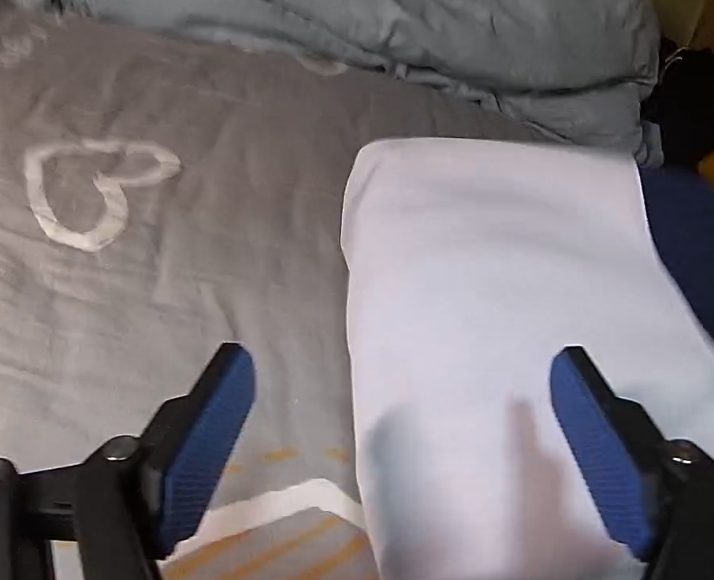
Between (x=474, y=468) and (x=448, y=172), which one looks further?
(x=448, y=172)

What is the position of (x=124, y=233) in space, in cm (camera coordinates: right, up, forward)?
(-14.6, 3.1, 27.6)

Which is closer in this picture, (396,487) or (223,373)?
(223,373)

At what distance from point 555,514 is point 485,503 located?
0.074 ft

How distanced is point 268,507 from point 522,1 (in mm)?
631

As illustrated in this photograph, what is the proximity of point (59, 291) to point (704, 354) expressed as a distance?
30.5 cm

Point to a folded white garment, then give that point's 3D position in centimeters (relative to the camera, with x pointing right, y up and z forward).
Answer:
(502, 327), at (5.2, -1.4, 16.9)

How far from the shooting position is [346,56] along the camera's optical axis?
1.844 feet

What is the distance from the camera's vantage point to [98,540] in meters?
0.056

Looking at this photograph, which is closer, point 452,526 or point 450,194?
point 452,526

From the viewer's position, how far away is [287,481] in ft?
0.665

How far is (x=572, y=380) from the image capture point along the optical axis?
9.9 cm

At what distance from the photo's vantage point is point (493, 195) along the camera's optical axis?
0.209 meters

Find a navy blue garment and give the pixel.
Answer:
(707,248)

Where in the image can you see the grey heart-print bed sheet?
(5, 248)

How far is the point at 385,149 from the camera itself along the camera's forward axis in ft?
0.785

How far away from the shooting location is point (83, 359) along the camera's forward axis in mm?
206

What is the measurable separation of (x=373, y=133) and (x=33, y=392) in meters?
0.389

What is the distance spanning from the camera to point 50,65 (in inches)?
14.77

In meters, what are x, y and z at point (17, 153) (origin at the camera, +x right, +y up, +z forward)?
(-0.257, 0.090, 0.287)
